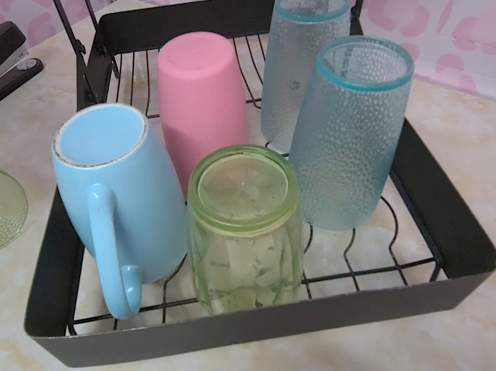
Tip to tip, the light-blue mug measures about 122 millimetres.
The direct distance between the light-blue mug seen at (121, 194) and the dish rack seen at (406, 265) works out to 212 millimetres.
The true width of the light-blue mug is 72 millimetres.
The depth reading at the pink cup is 236 millimetres.
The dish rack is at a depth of 255 millimetres.
